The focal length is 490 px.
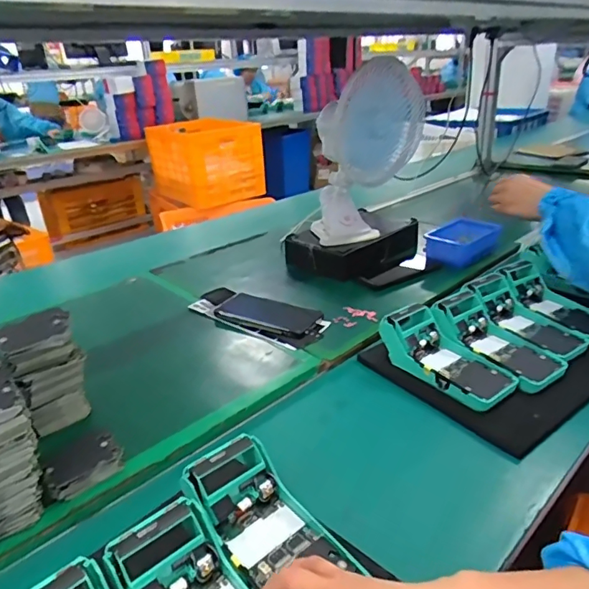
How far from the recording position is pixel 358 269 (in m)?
0.96

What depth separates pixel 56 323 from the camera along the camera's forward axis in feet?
1.72

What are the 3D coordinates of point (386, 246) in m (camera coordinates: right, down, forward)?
(0.180, -0.094, 0.960)

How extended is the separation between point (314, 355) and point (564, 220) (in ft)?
1.36

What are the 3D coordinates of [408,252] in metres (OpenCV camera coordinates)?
(0.234, -0.086, 1.005)

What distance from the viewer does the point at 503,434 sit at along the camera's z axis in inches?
21.23

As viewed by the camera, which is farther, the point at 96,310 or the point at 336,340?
the point at 96,310

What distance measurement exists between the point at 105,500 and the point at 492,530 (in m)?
0.37

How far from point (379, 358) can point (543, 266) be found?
1.144 feet

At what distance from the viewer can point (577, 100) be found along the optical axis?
199.4cm

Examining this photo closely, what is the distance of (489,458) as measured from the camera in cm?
51.9

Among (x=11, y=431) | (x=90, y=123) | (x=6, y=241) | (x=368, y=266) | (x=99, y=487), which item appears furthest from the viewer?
(x=90, y=123)

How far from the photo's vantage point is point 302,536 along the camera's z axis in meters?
0.42

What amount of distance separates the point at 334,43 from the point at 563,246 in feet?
2.02

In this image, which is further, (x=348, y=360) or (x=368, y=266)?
(x=368, y=266)

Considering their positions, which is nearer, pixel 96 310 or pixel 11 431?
pixel 11 431

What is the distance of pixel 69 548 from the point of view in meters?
0.44

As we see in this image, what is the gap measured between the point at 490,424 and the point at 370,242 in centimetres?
45.9

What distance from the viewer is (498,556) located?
16.50 inches

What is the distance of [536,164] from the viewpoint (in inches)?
59.20

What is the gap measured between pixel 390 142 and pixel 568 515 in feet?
2.21

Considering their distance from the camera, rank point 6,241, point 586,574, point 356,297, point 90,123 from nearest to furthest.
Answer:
point 586,574 → point 356,297 → point 6,241 → point 90,123

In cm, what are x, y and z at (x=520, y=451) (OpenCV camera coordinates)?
(24.0, 16.7, 52.1)
